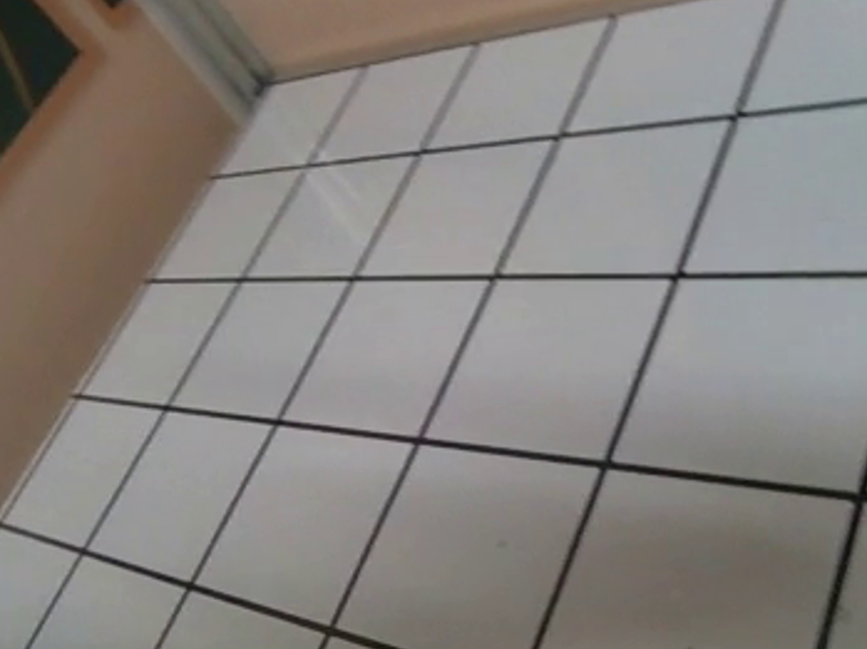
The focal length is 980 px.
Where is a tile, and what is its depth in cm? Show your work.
Location: (686, 617)
Edge pixels: (575, 565), (816, 634)
Span in pixels = sqrt((816 - 575)^2 + (634 - 565)^2) = 251 px
True span ≈ 9.2 cm
Depth = focal length * true span / span in pixels = 980 * 9.2 / 251 = 35.9 cm
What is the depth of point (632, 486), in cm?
39.6
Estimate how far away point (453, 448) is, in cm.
46.0
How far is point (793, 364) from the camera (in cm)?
38.7
